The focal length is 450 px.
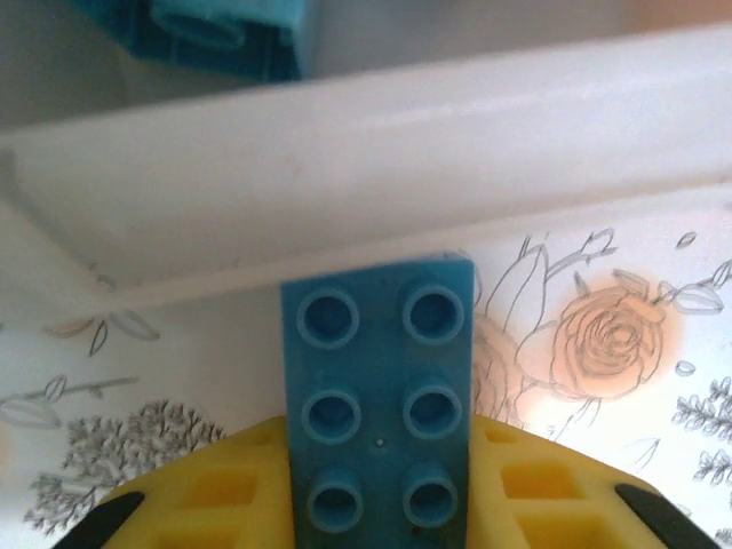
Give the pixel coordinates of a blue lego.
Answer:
[379, 390]

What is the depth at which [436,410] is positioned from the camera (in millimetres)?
75

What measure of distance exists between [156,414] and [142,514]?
0.122 feet

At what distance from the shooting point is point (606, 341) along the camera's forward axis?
0.099m

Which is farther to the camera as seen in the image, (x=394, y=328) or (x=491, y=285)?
(x=491, y=285)

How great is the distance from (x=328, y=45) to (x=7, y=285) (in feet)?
0.254

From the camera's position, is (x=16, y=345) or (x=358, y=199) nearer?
(x=358, y=199)

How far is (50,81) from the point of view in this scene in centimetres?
8.1

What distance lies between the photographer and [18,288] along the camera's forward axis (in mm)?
87

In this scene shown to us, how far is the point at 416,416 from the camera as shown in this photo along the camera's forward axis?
0.075 meters

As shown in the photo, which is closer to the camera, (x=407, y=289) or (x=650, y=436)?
(x=407, y=289)

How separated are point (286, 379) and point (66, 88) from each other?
0.067 meters

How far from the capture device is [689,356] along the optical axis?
102 millimetres

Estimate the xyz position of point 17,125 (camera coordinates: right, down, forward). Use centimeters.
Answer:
(-6.5, -2.8, 8.2)

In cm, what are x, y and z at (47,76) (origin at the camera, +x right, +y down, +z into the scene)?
(-5.9, -3.6, 8.1)

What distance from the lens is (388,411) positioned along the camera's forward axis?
74mm

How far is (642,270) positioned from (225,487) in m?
0.094

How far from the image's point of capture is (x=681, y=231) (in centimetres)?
9.7
